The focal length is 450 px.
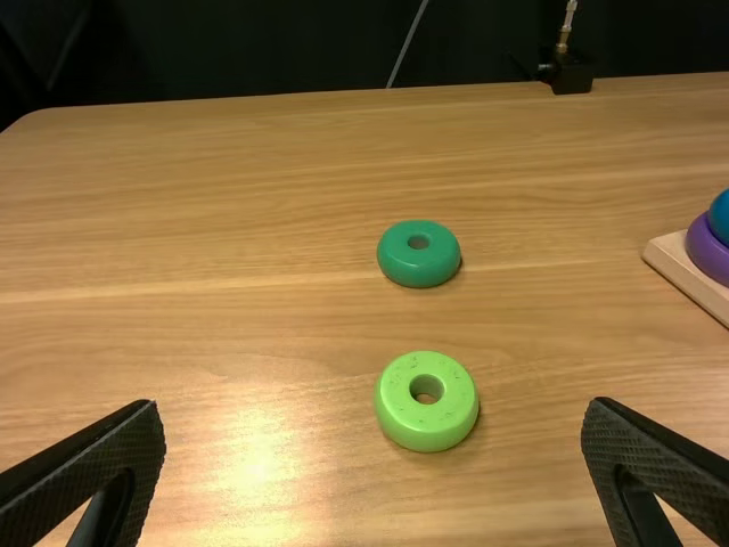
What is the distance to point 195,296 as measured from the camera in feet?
0.998

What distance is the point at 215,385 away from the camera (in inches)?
9.86

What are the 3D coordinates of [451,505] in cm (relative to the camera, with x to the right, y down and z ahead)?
(3.7, 10.5, 19.8)

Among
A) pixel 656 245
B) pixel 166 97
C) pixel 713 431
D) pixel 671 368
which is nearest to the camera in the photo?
pixel 713 431

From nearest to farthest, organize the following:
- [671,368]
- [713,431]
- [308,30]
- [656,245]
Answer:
[713,431] < [671,368] < [656,245] < [308,30]

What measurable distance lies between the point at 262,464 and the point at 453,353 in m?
0.120

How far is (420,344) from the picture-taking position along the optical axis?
10.51 inches

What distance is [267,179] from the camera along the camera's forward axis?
1.372 feet

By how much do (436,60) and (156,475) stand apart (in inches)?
25.28

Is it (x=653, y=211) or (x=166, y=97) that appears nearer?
(x=653, y=211)

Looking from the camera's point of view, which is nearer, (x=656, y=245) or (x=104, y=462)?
(x=104, y=462)

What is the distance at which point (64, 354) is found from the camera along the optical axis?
27.1cm

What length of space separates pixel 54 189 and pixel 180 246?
0.179 meters

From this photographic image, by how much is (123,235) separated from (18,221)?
0.105m

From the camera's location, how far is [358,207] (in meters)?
0.377

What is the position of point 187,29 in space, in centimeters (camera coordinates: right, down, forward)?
(-23.7, -31.7, 57.7)

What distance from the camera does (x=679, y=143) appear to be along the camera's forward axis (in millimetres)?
444

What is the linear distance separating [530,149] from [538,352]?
0.257 m

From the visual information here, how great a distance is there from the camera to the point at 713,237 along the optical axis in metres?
0.272

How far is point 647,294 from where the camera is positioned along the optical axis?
0.955 feet

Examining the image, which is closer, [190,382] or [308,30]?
[190,382]

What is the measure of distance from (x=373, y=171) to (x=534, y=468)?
0.964 ft

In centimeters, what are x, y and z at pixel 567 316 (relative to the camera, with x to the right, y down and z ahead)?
(12.6, 2.8, 28.0)
